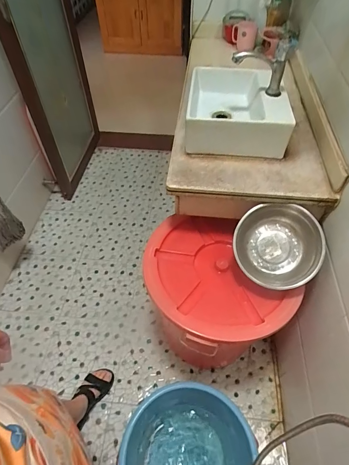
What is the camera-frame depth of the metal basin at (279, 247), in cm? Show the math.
Edges: (232, 247), (326, 247)
Actual span across the view: about 26.1 cm
Span in the image = 326 - 232 = 94 px
Focal length: about 300 px
Distance from the camera = focal length * actual span / span in the image = 300 * 26.1 / 94 = 83.3 cm
